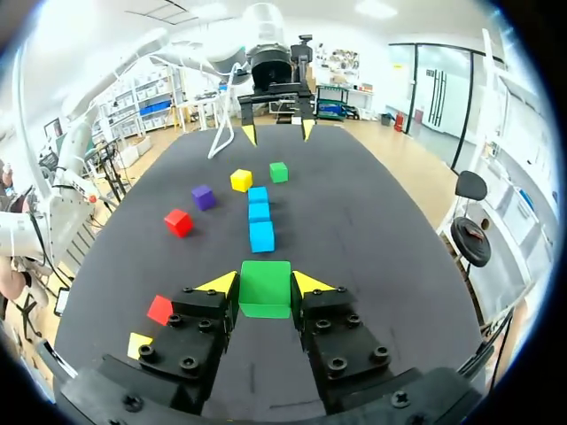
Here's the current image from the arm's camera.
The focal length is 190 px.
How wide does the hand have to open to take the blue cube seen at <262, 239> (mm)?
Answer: 30 mm wide.
